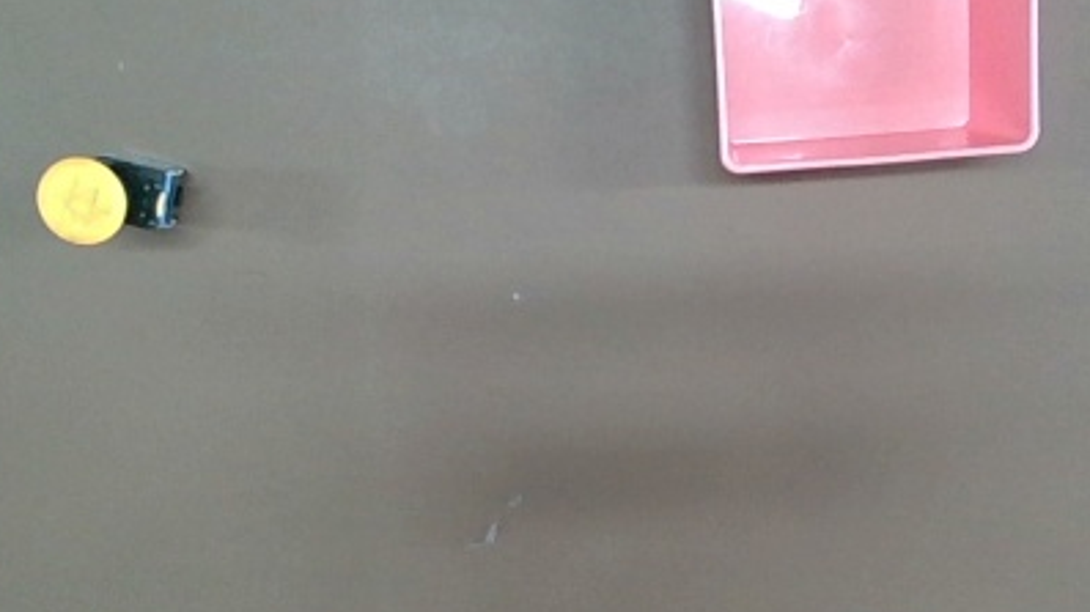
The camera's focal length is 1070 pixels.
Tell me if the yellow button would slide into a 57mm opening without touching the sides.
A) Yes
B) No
A
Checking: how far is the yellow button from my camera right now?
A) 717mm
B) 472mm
B
